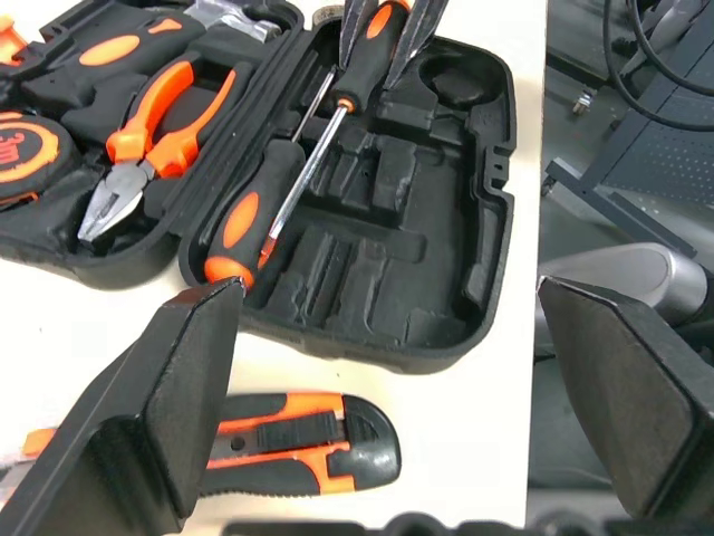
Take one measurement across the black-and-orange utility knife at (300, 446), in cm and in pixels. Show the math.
Physical span ≈ 3.6 cm
Edges: (300, 393), (300, 495)
Apparent span = 495 - 393 = 102 px
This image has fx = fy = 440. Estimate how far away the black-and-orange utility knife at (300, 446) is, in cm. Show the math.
Depth = focal length × physical span / apparent span = 440 × 3.6 / 102 = 15.5 cm
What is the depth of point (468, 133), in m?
0.270
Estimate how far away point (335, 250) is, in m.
0.219
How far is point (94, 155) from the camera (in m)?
0.227
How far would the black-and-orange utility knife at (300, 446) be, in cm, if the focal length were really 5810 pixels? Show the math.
Depth = focal length × physical span / apparent span = 5810 × 3.6 / 102 = 205.1 cm
